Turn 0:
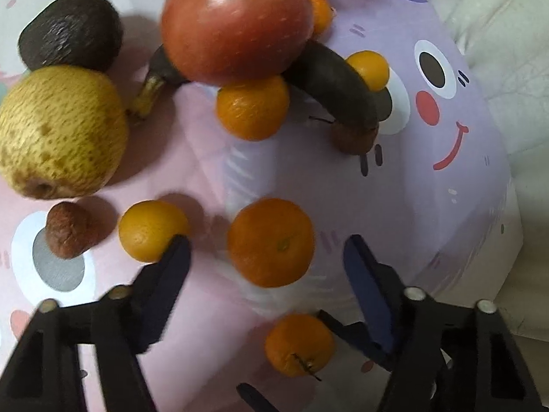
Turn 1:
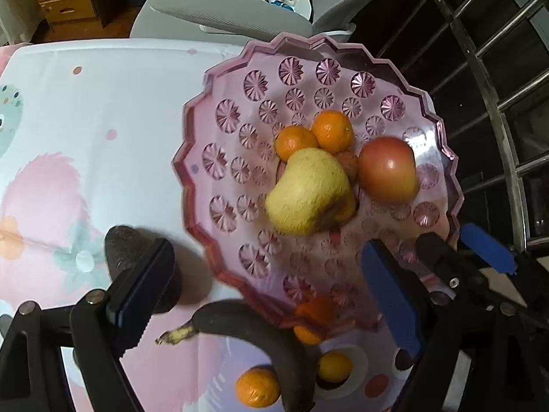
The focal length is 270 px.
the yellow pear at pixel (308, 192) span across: 6.9 centimetres
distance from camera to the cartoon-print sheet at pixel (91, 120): 24.4 centimetres
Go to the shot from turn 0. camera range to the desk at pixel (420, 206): 18.9 centimetres
